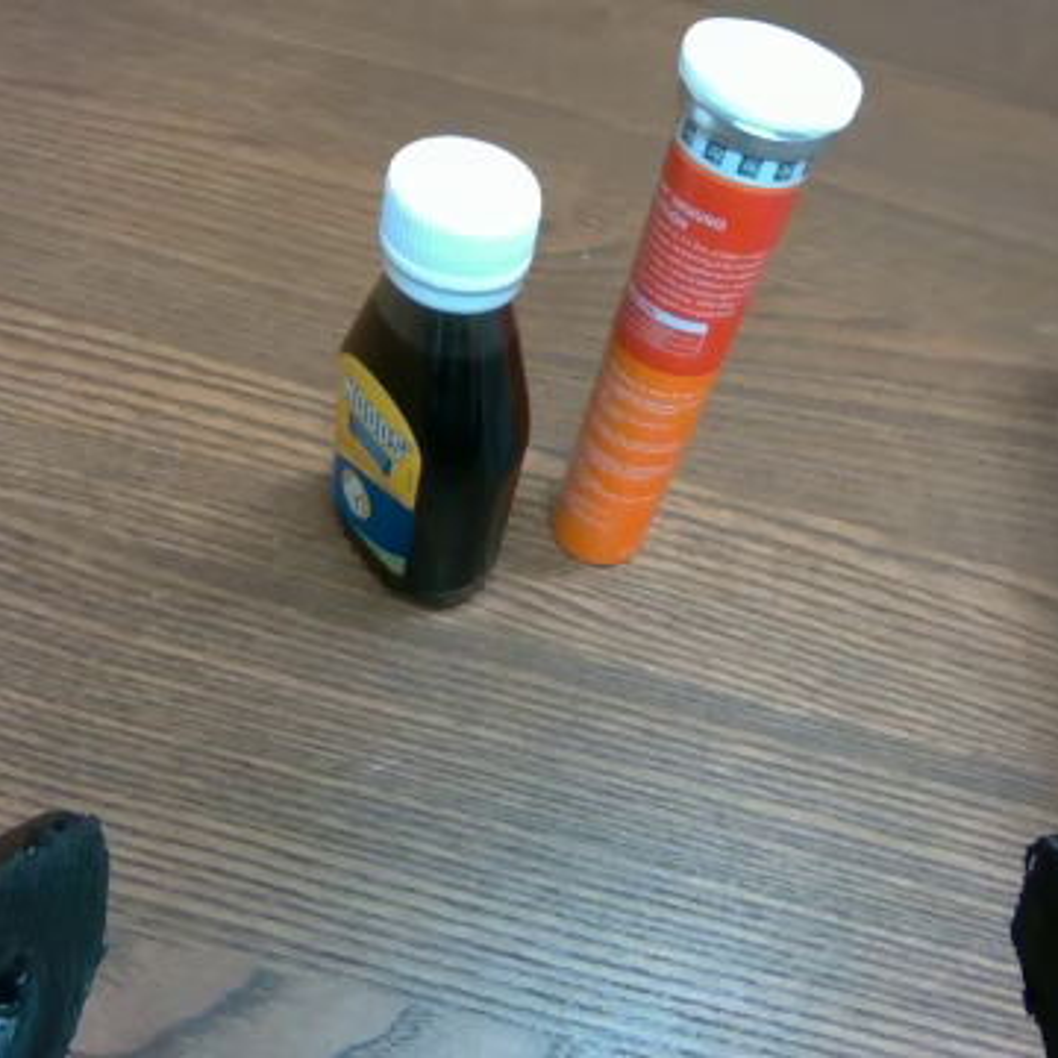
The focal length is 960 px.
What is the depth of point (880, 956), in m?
0.218
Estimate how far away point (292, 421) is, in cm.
28.2
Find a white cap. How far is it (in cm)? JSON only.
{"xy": [459, 218], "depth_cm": 17.2}
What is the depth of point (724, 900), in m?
0.219
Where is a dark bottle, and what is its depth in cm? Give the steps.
Position in the image: (433, 395)
Edge pixels: (341, 366), (520, 375)
Size in the image = sqrt((520 - 341)^2 + (375 - 366)^2) = 179 px
Physical size: about 4.0 cm
Distance = focal length * physical size / size in the image = 960 * 4.0 / 179 = 21.5 cm
